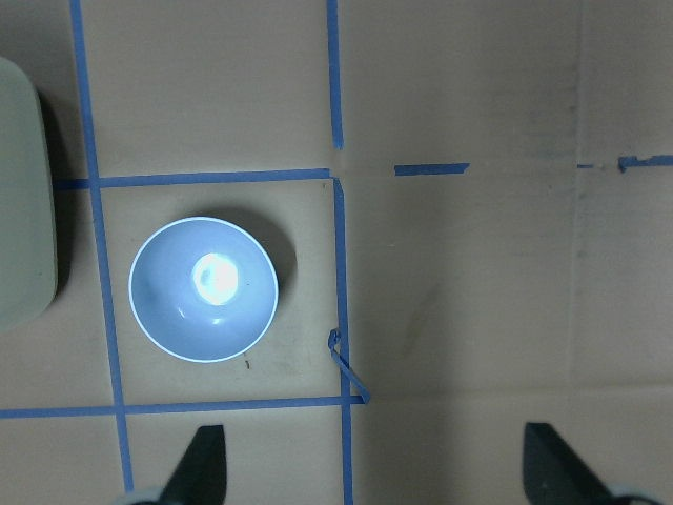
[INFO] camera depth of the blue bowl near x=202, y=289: 50 cm
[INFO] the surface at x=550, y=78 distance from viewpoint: 47 cm
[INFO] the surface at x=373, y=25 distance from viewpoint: 46 cm
